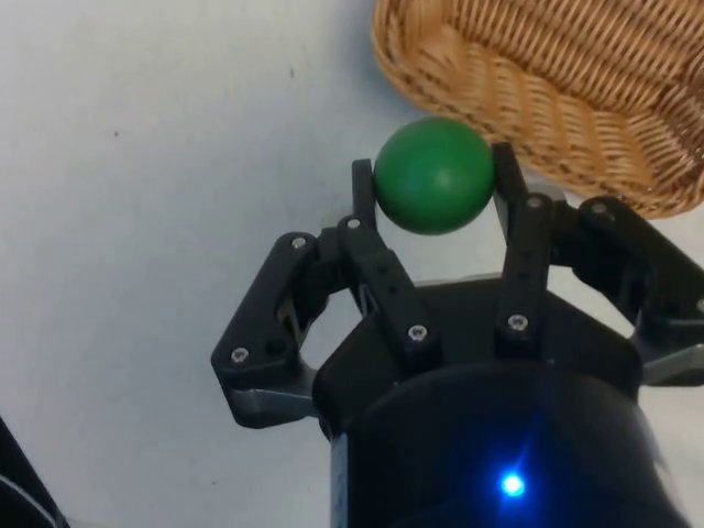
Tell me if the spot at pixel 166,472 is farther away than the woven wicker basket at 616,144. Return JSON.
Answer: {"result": true}
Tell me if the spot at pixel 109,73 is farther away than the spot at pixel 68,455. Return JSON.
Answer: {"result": false}
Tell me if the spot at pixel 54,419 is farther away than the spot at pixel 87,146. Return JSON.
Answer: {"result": true}
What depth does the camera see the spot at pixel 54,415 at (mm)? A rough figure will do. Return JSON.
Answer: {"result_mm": 544}
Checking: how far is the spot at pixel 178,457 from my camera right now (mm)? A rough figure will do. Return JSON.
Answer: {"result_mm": 571}
